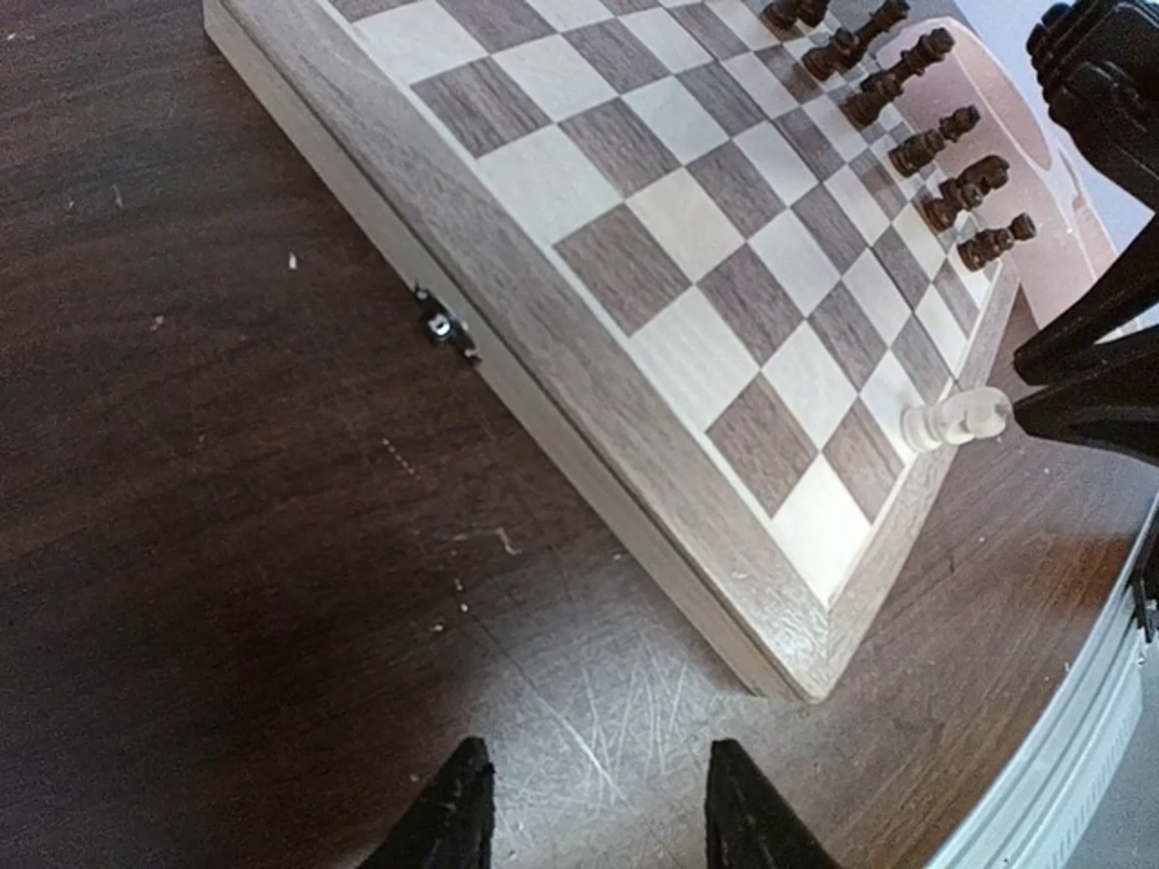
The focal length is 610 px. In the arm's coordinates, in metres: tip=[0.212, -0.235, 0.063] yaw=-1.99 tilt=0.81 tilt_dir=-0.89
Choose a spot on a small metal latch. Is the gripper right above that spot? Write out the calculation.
Small metal latch: at (440, 328)
Where the gripper would land: (506, 719)
Gap right in the picture ≈ -0.024 m
Gap up in the picture ≈ 0.096 m
Picture right, in the arm's axes = (cos(yaw), sin(yaw)) = (cos(-1.99), sin(-1.99)) = (-0.407, -0.913)
Picture up, in the arm's axes = (-sin(yaw), cos(yaw)) = (0.913, -0.407)
Move = gap right * picture right + gap up * picture up = -0.024 * (-0.407, -0.913) + 0.096 * (0.913, -0.407) = (0.097, -0.017) m
Goal = tip + move = (0.212, -0.235) + (0.097, -0.017) = (0.309, -0.252) m
Distance to move = sqrt(0.097^2 + (-0.017)^2) = 0.098 m
Lined up (within 0.02 m)? 0.098 >= 0.02, so no
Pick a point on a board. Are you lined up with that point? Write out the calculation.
Board: at (689, 218)
Where the gripper would land: (506, 719)
Gap right in the picture ≈ 0.039 m
Gap up in the picture ≈ 0.138 m
Picture right, in the arm's axes = (cos(yaw), sin(yaw)) = (cos(-1.99), sin(-1.99)) = (-0.407, -0.913)
Picture up, in the arm's axes = (-sin(yaw), cos(yaw)) = (0.913, -0.407)
Move = gap right * picture right + gap up * picture up = 0.039 * (-0.407, -0.913) + 0.138 * (0.913, -0.407) = (0.110, -0.092) m
Goal = tip + move = (0.212, -0.235) + (0.110, -0.092) = (0.322, -0.327) m
Distance to move = sqrt(0.110^2 + (-0.092)^2) = 0.143 m
Lined up (within 0.02 m)? 0.143 >= 0.02, so no
